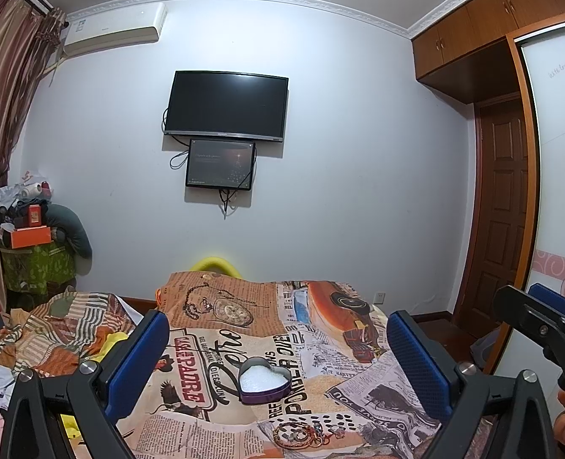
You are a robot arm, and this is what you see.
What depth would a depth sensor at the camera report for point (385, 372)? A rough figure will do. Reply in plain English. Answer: The distance from the camera to point (385, 372) is 0.5 meters.
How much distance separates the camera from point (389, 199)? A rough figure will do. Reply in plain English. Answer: The z-distance from the camera to point (389, 199) is 1.7 meters.
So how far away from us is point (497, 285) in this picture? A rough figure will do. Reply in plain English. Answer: Point (497, 285) is at a depth of 1.5 meters.
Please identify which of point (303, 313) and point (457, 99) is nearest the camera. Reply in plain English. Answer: When point (303, 313) and point (457, 99) are compared by distance to the camera, the closer is point (303, 313).
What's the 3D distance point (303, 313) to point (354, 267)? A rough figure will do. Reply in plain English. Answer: The distance from point (303, 313) to point (354, 267) is 1.0 meters.
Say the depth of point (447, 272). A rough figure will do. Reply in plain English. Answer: In this image, the depth of point (447, 272) is roughly 2.0 meters.
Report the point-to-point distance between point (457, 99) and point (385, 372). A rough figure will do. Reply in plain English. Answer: The distance from point (457, 99) to point (385, 372) is 2.4 meters.
